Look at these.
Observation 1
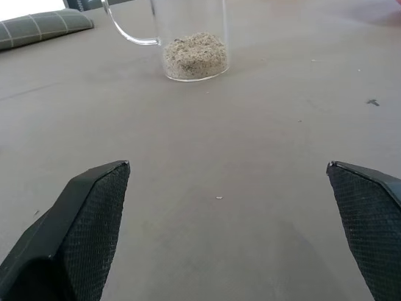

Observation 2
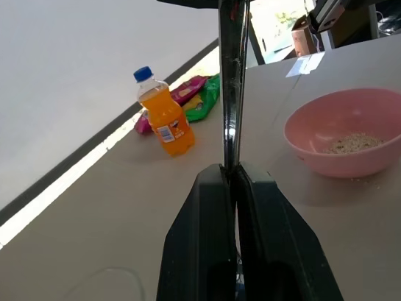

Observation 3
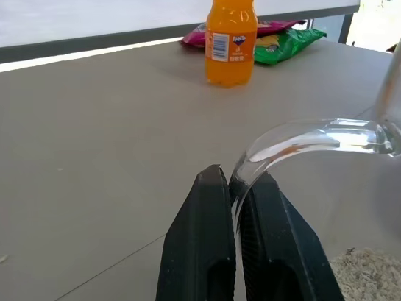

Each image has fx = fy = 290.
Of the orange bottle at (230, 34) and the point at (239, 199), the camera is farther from the orange bottle at (230, 34).
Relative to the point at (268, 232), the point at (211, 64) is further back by 30 cm.
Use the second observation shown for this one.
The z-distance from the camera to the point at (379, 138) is 33 cm.
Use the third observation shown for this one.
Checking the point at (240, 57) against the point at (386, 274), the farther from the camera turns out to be the point at (240, 57).
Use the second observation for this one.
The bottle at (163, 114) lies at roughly 49 cm from the camera.
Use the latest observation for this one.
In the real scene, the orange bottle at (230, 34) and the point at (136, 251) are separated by 27 cm, point to point.
